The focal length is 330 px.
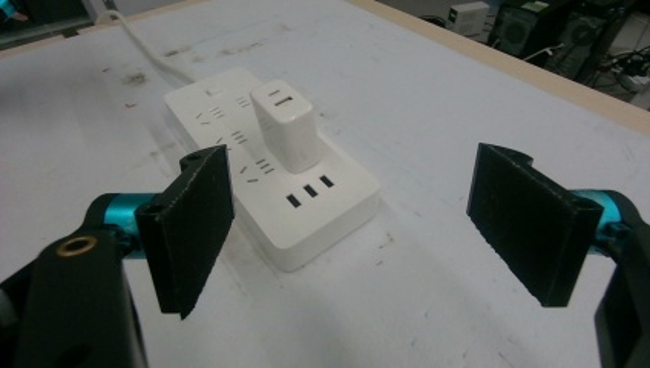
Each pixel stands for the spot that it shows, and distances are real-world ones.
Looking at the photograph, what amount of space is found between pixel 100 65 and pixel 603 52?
1772 mm

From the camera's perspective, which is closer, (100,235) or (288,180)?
(100,235)

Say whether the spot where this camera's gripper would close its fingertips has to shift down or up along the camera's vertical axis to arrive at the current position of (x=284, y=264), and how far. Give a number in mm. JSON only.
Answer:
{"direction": "down", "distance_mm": 46}

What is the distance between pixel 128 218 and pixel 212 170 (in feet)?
0.09

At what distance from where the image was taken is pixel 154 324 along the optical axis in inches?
7.94

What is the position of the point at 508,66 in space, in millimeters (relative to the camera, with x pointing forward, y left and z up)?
(389, -216, 137)

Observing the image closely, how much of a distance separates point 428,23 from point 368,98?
0.685ft

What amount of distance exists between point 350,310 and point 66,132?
1.073ft

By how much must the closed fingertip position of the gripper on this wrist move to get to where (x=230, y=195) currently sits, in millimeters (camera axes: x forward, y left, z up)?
(7, 42, 2)

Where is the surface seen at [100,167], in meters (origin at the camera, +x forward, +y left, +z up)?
(0.294, 0.199, 0.014)

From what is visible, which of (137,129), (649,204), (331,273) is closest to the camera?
(331,273)

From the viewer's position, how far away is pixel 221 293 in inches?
8.40

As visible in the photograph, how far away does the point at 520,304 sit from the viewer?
7.99 inches

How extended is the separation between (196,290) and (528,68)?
437 millimetres

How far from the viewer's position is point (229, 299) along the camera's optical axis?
0.21 meters

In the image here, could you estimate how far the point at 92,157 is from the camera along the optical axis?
0.995 ft

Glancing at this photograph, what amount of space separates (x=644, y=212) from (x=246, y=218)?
0.29 metres

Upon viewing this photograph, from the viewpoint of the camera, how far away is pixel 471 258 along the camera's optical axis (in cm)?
22.4

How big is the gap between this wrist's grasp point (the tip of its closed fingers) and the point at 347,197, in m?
0.11

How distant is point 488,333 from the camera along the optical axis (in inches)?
7.57

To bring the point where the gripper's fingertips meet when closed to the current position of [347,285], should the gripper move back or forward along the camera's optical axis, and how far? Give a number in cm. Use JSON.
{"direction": "forward", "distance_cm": 10.2}

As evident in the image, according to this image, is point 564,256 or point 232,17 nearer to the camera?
point 564,256

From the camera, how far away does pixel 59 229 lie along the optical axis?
25.1cm

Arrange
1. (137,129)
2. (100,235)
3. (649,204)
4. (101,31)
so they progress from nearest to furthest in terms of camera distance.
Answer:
(100,235), (649,204), (137,129), (101,31)

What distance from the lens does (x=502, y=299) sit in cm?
20.5

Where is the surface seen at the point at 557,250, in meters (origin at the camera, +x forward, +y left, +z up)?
(0.076, -0.054, -0.015)

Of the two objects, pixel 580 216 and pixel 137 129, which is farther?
pixel 137 129
